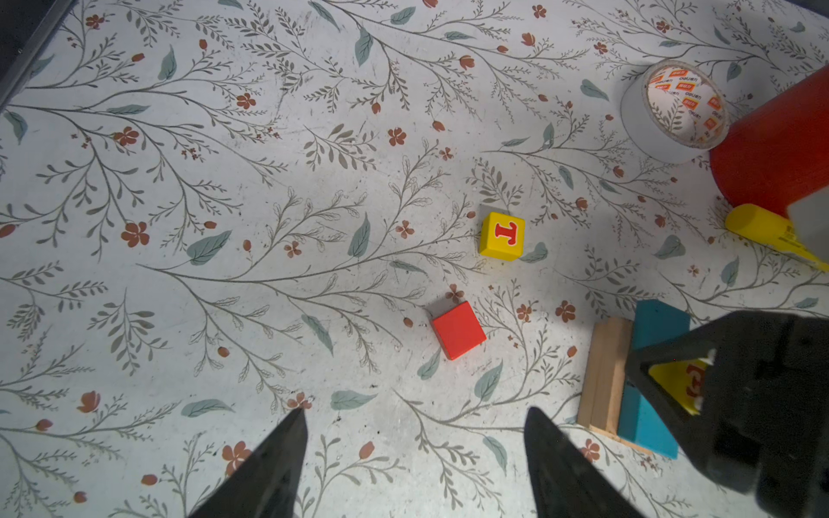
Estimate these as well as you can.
Cropping in from just one edge, from which edge, bottom or top, would the red cube at pixel x=459, y=331 survive longer than the tape roll?
top
Should a gripper that must stay clear of the red cube at pixel x=459, y=331 avoid moving right from the yellow tube, as seen by the camera?
no
In this frame rotated by 180 degrees, is the tape roll to the left or right of the red cube at pixel x=459, y=331?
left
If the photo were read like a map with north at the top, which of the yellow tube or the tape roll would be further north?
the tape roll
